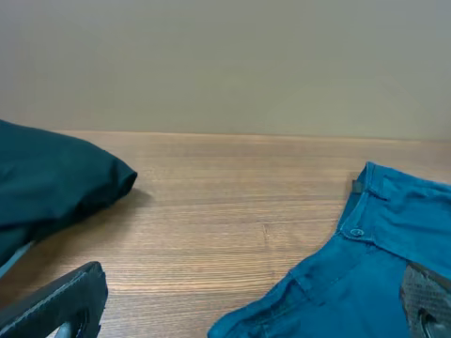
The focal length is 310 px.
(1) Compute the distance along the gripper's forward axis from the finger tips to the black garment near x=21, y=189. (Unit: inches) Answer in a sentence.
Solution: In the pointing direction, the distance still to close between the jaws and the black garment near x=21, y=189 is 7.4 in.
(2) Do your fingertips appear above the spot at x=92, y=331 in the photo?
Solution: Yes.
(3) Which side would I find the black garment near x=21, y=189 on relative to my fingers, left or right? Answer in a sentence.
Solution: To grasp the black garment near x=21, y=189, the jaws have to slide left.
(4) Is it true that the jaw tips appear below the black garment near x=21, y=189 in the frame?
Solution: Yes.
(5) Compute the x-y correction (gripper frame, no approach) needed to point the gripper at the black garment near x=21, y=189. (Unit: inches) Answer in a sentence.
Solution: The sideways and vertical offset from the gripper's axis to the black garment near x=21, y=189 is 9.2 in to the left and 3.0 in down.
